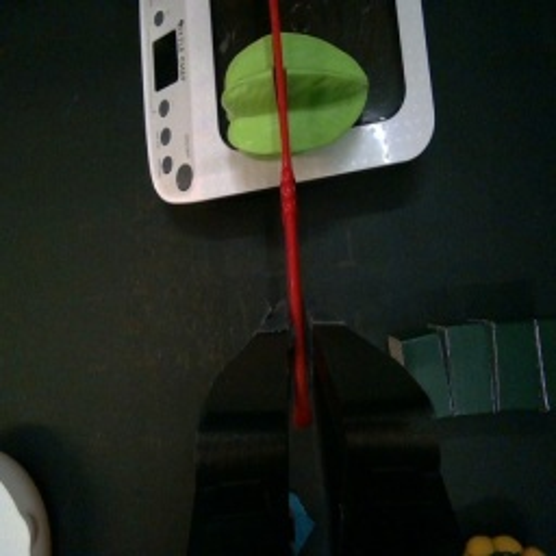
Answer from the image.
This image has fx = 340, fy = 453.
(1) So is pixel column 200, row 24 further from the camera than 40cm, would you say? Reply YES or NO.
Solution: NO
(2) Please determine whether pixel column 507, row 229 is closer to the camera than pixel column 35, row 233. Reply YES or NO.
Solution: YES
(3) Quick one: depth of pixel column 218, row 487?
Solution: ~7.0cm
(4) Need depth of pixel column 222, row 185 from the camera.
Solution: ~21.2cm
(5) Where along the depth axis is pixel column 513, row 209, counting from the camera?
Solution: ~21.9cm
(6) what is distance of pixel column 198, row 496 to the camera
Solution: ~6.9cm
